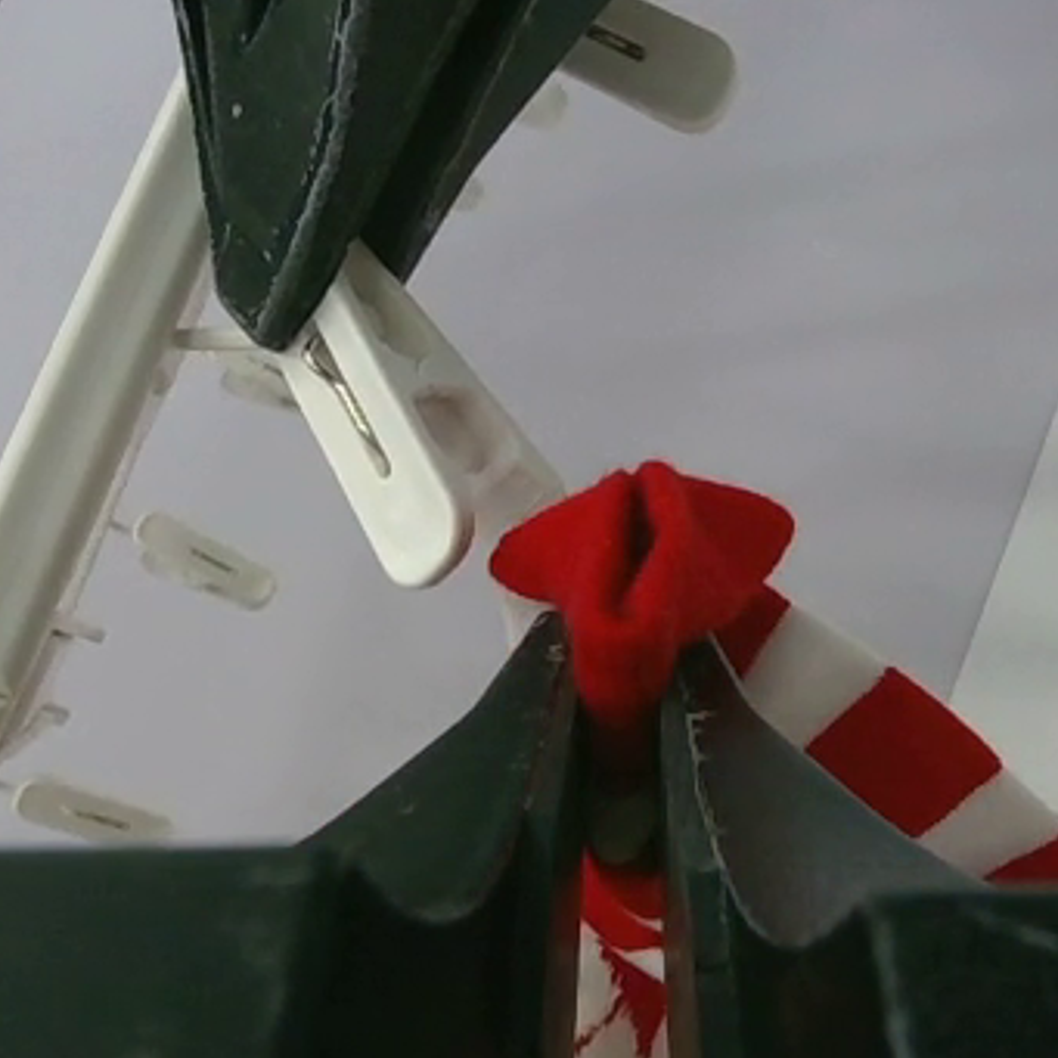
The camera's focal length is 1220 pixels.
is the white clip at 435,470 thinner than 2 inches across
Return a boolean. True
